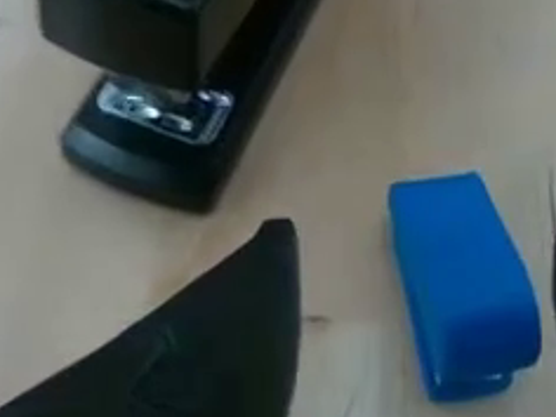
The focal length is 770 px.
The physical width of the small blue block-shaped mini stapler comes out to 2.1 cm.
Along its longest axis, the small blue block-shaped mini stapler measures 4.0 cm.
